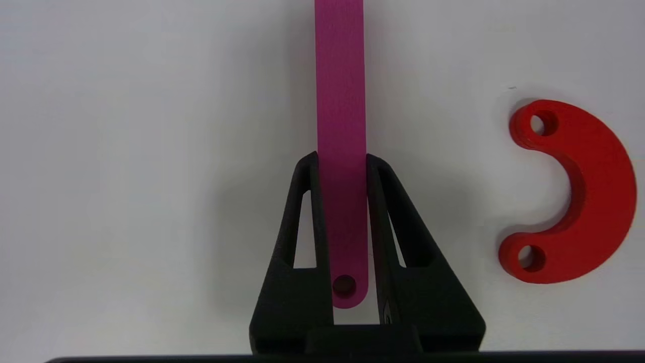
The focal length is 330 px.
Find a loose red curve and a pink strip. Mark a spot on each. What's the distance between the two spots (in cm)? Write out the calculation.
Loose red curve: pixel (580, 194), depth ≈ 12.3 cm
Pink strip: pixel (340, 91), depth ≈ 10.8 cm
Gap in the image plane ≈ 9.9 cm
Depth gap = 12.3 - 10.8 = 1.5 cm
Distance = √(gap in the image plane² + depth gap²) = √(9.9² + 1.5²) = 10.0 cm
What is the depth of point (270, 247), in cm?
13.1
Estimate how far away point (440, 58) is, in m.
0.133
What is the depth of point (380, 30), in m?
0.135
